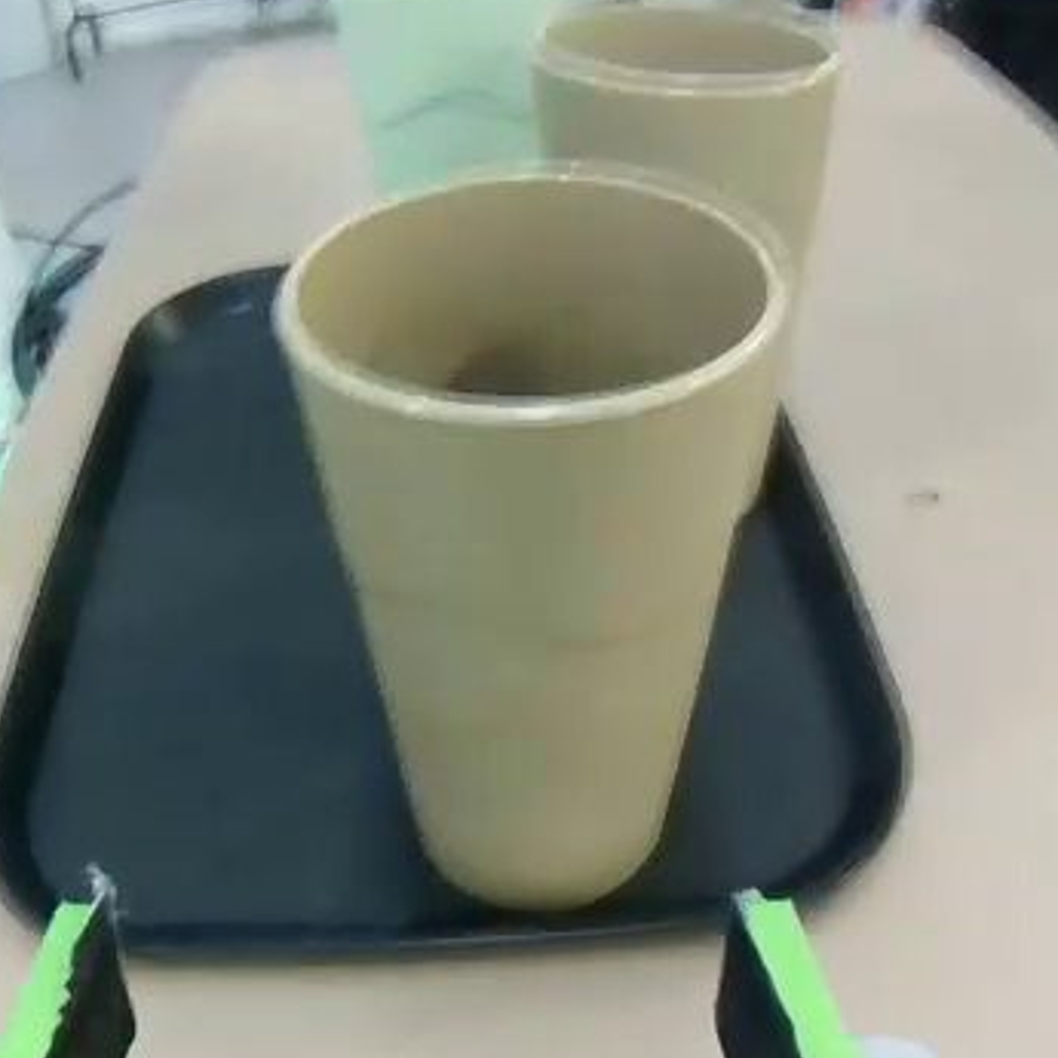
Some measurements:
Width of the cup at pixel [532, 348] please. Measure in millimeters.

About 74mm.

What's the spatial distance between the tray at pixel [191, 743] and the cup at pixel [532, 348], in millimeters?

About 160mm.

